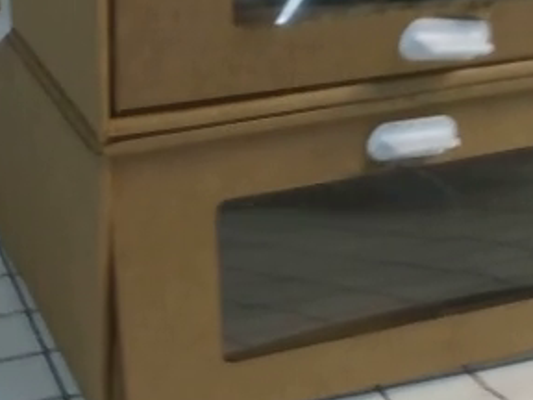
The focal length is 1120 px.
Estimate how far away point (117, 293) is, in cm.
45.2
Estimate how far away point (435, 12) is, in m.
0.435
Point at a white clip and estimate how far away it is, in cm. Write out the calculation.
Location: (446, 39)
Endpoints: (400, 40), (491, 40)
Size in the image = 491 - 400 = 91 px
Actual size ≈ 3.7 cm
Distance from the camera = focal length × actual size / size in the image = 1120 × 3.7 / 91 = 45.5 cm
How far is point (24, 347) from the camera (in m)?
0.554
